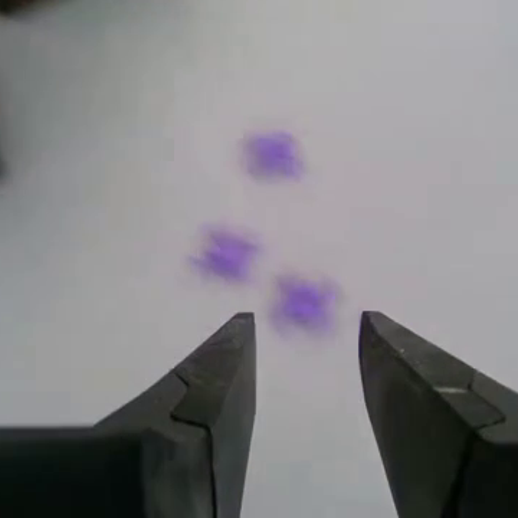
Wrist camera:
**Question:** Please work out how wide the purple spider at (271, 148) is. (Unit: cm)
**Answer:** Approximately 2.7 cm.

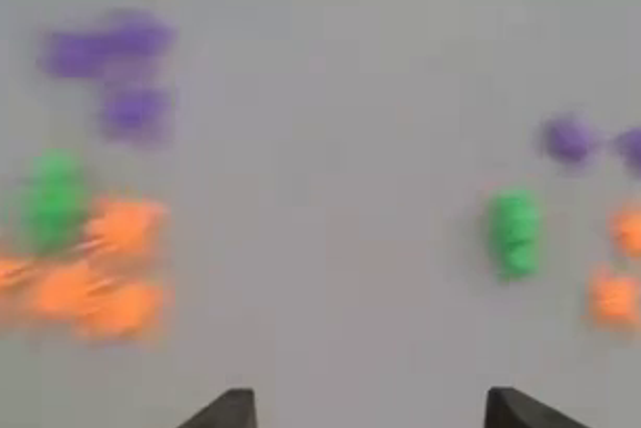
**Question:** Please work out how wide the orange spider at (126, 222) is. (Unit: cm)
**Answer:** Approximately 2.4 cm.

